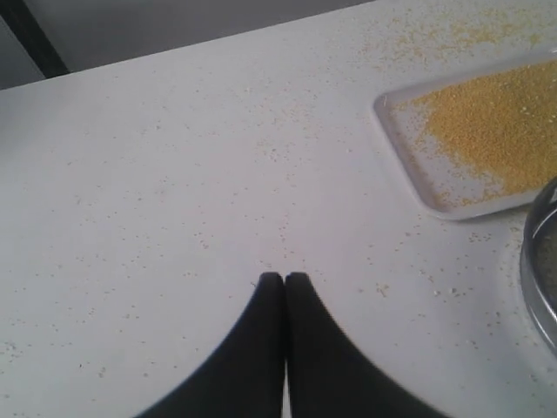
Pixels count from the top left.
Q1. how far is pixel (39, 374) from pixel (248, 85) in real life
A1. 40.1 cm

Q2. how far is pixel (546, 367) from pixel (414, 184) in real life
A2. 18.4 cm

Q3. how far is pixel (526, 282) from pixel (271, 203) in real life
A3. 23.4 cm

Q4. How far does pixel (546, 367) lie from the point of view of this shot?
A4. 29.9 cm

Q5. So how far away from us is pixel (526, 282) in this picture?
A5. 31.4 cm

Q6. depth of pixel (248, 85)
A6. 58.2 cm

